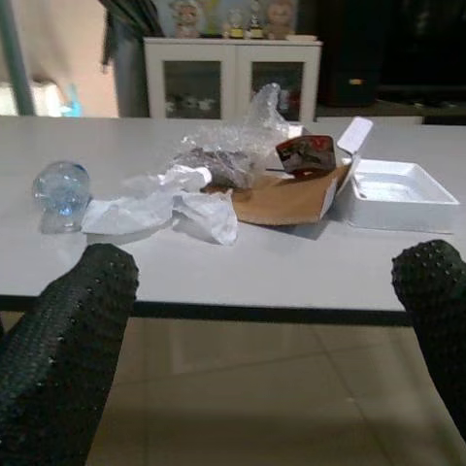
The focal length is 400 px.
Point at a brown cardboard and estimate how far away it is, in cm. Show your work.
Position in the image: (278, 201)
Opposite edges: (234, 206), (334, 193)
Apparent size = √((334 − 234)² + (206 − 193)²) = 101 px
Actual size ≈ 9.8 cm
Distance = focal length × actual size ÷ apparent size = 400 × 9.8 ÷ 101 = 38.8 cm
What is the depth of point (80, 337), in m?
0.069
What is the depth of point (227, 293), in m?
0.273
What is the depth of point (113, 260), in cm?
8.8
